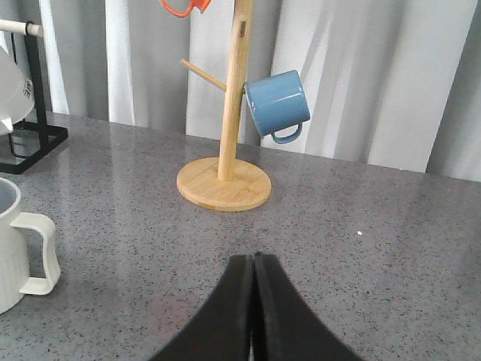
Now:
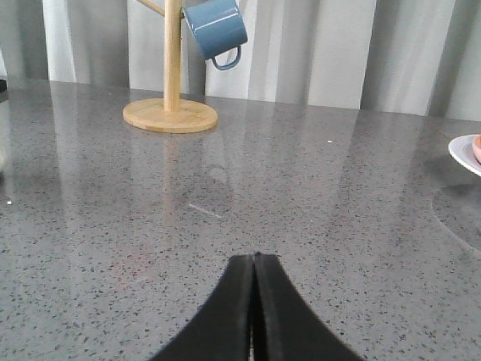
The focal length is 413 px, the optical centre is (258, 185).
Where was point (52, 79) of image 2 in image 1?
[112, 121]
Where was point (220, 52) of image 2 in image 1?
[280, 129]
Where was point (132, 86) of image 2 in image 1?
[188, 133]
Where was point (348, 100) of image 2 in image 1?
[414, 162]
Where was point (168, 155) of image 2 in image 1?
[217, 250]
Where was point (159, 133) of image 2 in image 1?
[211, 211]
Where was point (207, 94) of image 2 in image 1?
[263, 145]
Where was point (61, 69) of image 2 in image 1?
[121, 111]
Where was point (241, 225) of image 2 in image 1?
out of view
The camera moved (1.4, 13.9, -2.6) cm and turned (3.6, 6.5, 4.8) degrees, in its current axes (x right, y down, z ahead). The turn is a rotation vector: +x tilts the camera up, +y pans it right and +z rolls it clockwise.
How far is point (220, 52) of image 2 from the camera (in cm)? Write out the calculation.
In image 1: (280, 129)
Lens distortion: small
With the camera's turn undone = (280, 129) rotated by (-3.6, -6.5, -4.8) degrees = (229, 156)
Disparity in y = 156 - 52 = 104 px
Pixels from centre = 156 - 185 = -29 px
Depth = (focal length * move down - pixels from centre * move ahead) / disparity = (413 * 13.9 - (-29) * (-2.6)) / 104 = (5740.7 - 75.4) / 104 = 5665.3 / 104 = 54.5 cm
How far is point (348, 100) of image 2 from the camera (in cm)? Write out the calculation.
In image 1: (414, 162)
Lens distortion: small
With the camera's turn undone = (414, 162) rotated by (-3.6, -6.5, -4.8) degrees = (361, 178)
Disparity in y = 178 - 100 = 78 px
Pixels from centre = 178 - 185 = -7 px
Depth = (focal length * move down - pixels from centre * move ahead) / disparity = (413 * 13.9 - (-7) * (-2.6)) / 78 = (5740.7 - 18.2) / 78 = 5722.5 / 78 = 73.4 cm
